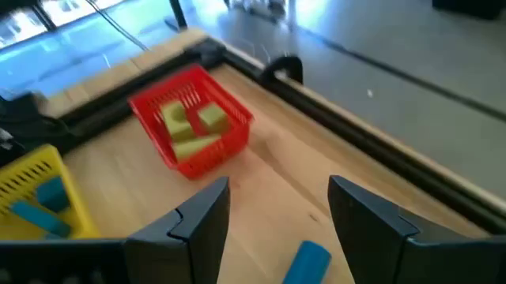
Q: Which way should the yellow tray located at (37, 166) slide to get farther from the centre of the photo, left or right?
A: left
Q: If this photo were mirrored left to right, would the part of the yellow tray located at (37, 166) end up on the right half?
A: yes
